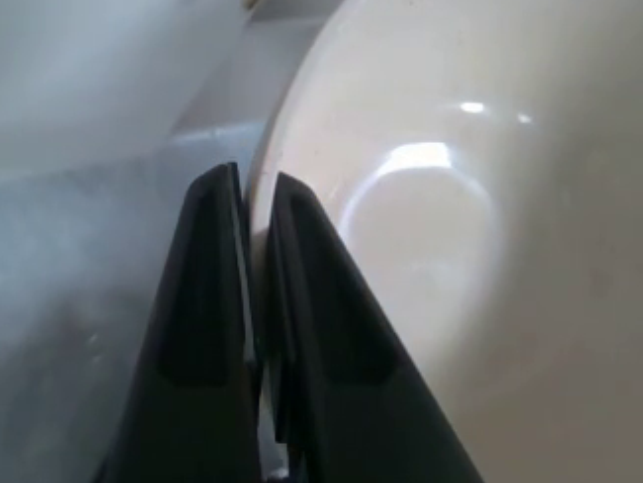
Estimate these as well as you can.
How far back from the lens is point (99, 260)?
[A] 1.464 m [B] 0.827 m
[B] 0.827 m
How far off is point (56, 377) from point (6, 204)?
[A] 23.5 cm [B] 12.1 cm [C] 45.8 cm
[A] 23.5 cm
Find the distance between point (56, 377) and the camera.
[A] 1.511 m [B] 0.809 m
[B] 0.809 m
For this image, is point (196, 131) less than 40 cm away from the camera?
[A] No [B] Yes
[A] No
